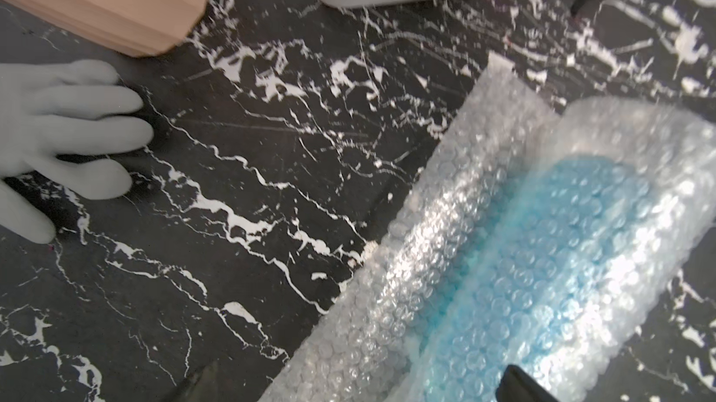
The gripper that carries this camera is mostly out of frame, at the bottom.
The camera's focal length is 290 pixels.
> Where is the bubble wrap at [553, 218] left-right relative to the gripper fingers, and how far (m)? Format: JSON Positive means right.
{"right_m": 0.108}
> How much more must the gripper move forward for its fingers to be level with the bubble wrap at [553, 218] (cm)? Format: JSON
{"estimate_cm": 8.2}
